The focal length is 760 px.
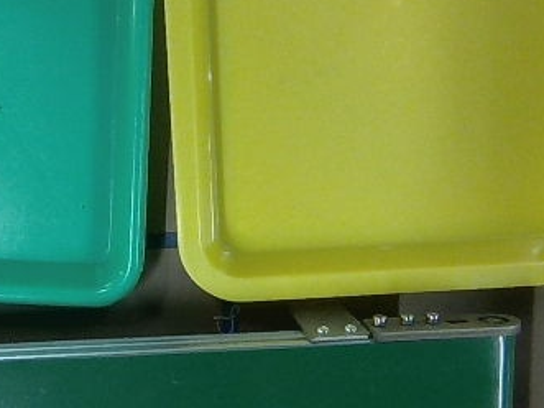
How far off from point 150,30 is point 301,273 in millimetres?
160

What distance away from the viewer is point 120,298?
437 millimetres

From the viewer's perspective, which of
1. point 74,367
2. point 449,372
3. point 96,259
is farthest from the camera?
point 96,259

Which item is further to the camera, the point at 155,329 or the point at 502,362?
the point at 155,329

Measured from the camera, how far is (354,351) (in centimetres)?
40.8

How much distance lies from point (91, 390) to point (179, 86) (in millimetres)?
170

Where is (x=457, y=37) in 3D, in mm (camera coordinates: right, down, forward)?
(106, -95, 461)

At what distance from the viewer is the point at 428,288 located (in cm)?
45.0

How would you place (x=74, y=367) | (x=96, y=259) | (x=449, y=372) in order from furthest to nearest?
(x=96, y=259) > (x=449, y=372) > (x=74, y=367)

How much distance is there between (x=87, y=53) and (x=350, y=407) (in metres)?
0.25

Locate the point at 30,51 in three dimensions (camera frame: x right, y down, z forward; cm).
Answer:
(-13.8, -8.7, 43.1)

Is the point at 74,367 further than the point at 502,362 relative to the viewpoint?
No

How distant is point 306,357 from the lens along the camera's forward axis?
0.41m

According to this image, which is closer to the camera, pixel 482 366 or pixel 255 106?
pixel 482 366

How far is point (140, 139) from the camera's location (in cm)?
42.3

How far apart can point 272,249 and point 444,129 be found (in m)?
0.12

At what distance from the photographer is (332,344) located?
1.331ft

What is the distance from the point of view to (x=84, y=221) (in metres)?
0.45

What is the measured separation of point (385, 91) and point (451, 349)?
0.501 ft

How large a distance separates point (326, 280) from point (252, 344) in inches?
2.50

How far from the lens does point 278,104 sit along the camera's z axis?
0.45 meters

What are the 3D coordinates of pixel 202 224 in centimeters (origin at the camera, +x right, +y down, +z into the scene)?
(-3.9, 1.2, 43.2)

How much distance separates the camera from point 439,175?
1.545 ft
